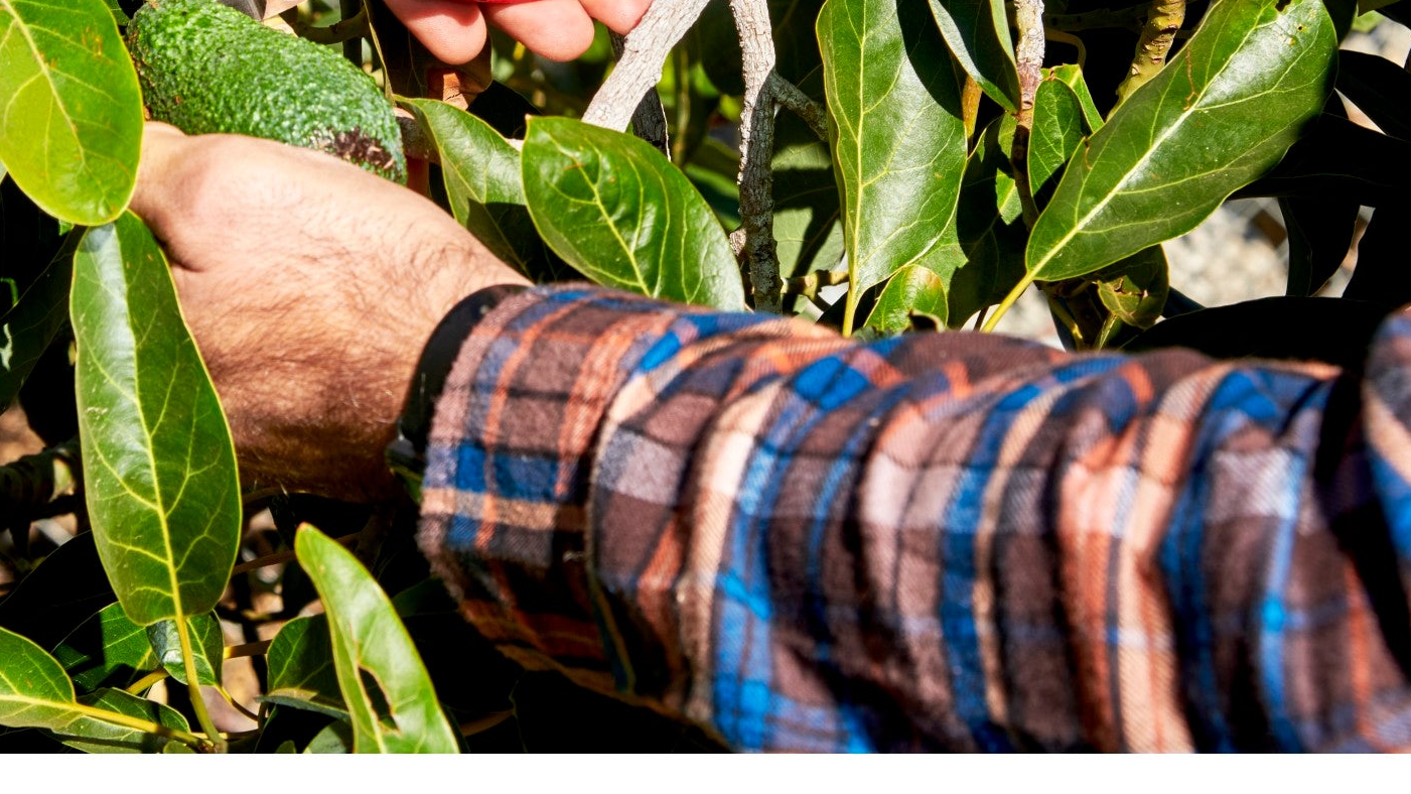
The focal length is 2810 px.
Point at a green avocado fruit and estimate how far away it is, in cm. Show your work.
Location: (259, 84)
Opposite edges: (126, 30), (399, 141)
Span in the image = √((399 − 126)² + (141 − 30)²) = 295 px
Real span ≈ 10.7 cm
Distance from the camera = focal length × real span / span in the image = 2810 × 10.7 / 295 = 101.9 cm
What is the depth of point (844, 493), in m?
0.857
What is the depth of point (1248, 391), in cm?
82.9
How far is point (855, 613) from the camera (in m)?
0.854
